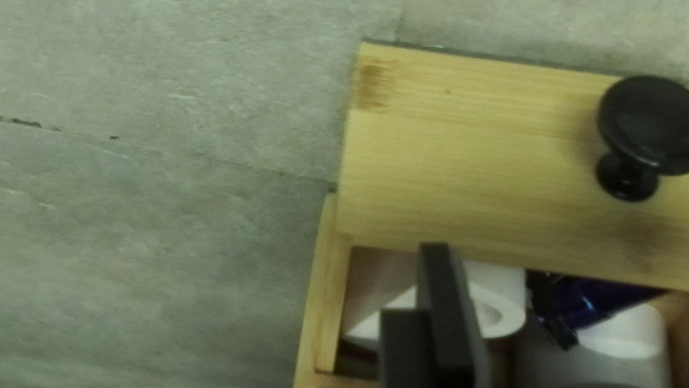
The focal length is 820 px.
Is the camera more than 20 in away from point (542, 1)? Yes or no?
no
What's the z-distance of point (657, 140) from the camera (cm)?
approximately 20.6 cm
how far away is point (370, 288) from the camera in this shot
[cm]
approximately 29.6 cm
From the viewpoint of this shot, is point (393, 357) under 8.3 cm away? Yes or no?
no
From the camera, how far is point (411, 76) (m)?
approximately 0.244 m
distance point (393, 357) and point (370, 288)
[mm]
approximately 171 mm
